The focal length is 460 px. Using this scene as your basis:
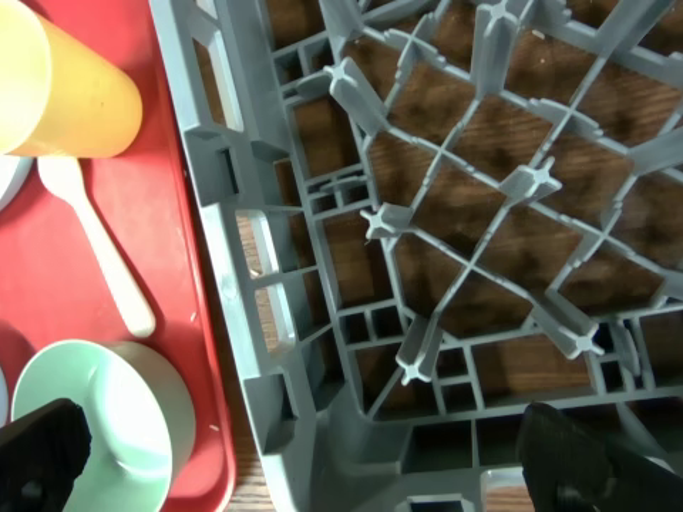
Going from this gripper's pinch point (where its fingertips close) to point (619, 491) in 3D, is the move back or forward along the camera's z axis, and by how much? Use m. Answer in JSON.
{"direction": "back", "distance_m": 0.024}

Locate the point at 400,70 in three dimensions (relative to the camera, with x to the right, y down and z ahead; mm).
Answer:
(27, -87, 219)

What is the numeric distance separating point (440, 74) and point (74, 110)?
0.186 m

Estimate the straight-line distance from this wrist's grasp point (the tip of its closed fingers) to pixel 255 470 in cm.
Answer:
21.4

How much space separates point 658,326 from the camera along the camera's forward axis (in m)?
0.221

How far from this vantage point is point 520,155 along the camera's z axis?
0.233 m

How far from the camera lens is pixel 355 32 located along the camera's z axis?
23.2cm

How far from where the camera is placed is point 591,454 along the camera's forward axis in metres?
0.076

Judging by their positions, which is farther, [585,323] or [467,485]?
[467,485]

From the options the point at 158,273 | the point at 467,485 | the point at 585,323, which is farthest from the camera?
the point at 158,273

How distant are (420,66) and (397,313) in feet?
0.417

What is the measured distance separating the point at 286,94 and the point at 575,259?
0.537 ft

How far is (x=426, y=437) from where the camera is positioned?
0.234 m

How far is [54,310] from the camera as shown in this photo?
31.3cm

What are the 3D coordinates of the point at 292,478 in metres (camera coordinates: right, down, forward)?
(-0.019, 0.083, 0.171)

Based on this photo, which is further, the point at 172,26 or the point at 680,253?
the point at 680,253

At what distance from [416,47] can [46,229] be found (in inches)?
10.74

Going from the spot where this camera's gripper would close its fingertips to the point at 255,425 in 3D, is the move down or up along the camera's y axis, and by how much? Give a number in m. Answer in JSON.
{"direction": "down", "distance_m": 0.028}

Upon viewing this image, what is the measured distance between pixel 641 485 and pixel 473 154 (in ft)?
0.627

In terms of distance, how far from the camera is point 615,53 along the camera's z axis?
0.211 metres

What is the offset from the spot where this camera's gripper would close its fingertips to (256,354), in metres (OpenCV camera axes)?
(-0.022, 0.002, 0.073)

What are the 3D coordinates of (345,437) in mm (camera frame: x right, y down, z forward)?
(1, 86, 219)

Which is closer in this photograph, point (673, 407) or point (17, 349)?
point (673, 407)

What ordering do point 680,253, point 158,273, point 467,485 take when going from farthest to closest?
point 158,273
point 680,253
point 467,485

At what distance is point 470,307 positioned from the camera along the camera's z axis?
0.242 m

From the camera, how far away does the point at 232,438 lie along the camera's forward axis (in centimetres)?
27.2

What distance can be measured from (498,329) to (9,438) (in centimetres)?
21.6
